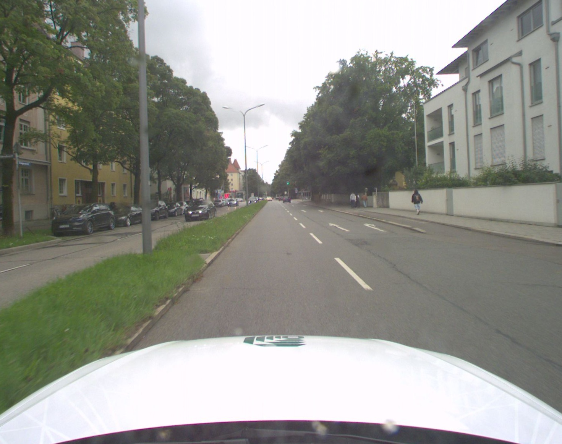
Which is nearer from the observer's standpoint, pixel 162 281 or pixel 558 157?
pixel 162 281

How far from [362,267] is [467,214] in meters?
15.0

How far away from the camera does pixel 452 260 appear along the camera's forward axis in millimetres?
8740

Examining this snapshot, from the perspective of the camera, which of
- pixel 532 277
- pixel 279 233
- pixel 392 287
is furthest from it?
pixel 279 233

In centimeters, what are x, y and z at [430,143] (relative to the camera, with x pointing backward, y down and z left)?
(-3260, -682, -1306)

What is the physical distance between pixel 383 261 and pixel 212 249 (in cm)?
432

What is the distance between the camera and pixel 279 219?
24.4 m

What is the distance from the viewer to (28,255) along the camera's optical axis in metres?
12.0

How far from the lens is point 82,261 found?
9.50 meters

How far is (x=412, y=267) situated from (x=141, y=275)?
534 centimetres

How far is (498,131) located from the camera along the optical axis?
2214cm

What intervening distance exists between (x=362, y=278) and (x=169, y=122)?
26.5 metres

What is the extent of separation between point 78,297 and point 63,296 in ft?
0.91

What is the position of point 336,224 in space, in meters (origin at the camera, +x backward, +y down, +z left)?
(-19.74, 0.11, -2.90)

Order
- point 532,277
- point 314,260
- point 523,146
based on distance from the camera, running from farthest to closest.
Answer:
point 523,146 > point 314,260 > point 532,277

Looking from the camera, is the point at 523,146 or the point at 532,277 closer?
the point at 532,277

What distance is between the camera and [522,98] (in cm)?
2021

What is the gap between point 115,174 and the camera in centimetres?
4506

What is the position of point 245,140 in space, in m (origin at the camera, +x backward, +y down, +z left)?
(-35.63, -7.90, 3.51)

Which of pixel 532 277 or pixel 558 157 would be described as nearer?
pixel 532 277

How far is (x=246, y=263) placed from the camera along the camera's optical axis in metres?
8.68

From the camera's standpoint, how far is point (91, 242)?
15.4 metres

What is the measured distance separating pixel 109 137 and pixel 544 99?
86.6 feet
